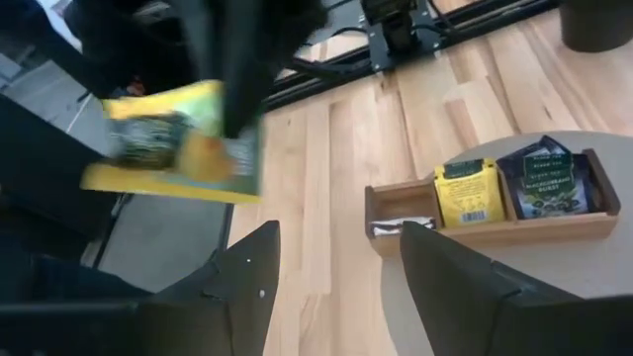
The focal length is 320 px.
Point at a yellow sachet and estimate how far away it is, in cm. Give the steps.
Position in the image: (466, 193)
Edges: (437, 198), (499, 188)
Apparent span = sqrt((499 - 437)**2 + (198 - 188)**2) = 63 px
Physical span ~ 6.9 cm
Depth = focal length * physical span / apparent span = 320 * 6.9 / 63 = 35.0 cm
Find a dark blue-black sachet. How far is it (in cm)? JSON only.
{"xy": [544, 182], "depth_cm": 33.4}
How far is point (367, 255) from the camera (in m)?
0.437
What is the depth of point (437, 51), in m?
0.585
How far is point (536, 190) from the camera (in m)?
0.338
